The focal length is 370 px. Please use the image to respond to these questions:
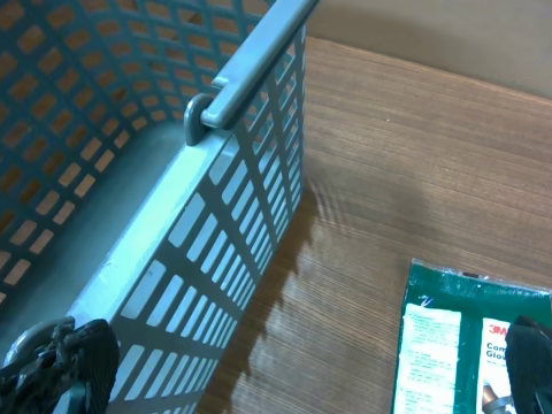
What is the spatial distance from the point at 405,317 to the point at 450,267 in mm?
75

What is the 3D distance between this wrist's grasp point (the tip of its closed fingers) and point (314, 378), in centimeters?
29.2

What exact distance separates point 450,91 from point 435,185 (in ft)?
0.50

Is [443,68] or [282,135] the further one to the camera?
[443,68]

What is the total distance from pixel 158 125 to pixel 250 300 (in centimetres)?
25.6

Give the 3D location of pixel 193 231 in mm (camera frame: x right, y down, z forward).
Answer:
(-41, 12, 192)

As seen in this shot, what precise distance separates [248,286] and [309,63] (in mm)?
361

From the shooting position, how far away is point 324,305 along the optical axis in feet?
1.26

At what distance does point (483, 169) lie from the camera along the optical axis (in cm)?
42.0

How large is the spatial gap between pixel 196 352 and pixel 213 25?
0.860 ft

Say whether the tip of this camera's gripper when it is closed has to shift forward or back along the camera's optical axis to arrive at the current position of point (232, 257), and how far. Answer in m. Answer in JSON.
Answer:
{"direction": "forward", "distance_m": 0.169}

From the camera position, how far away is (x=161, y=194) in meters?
0.15

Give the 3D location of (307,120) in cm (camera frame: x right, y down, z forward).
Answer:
(4.4, -11.7, 50.4)

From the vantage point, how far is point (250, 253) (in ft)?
0.99

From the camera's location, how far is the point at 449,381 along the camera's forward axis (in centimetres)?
31.9

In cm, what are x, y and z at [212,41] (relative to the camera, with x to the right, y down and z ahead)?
(-5.6, -14.6, 33.8)

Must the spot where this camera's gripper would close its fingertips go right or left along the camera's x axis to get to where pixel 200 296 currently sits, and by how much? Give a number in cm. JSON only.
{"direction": "left", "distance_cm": 5.4}

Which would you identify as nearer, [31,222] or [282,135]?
[282,135]

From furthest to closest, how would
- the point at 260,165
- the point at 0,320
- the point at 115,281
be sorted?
the point at 0,320 → the point at 260,165 → the point at 115,281

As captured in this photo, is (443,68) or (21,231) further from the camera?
(443,68)

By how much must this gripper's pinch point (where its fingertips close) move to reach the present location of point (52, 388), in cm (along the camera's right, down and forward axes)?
(-4.9, -0.1, -2.3)

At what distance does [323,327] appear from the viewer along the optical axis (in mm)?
374

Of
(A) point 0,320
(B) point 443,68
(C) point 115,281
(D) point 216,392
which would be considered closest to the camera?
(C) point 115,281

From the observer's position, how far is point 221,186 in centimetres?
20.3

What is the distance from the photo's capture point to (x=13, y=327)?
1.336 feet

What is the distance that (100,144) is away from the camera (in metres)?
0.47

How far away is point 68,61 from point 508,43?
484mm
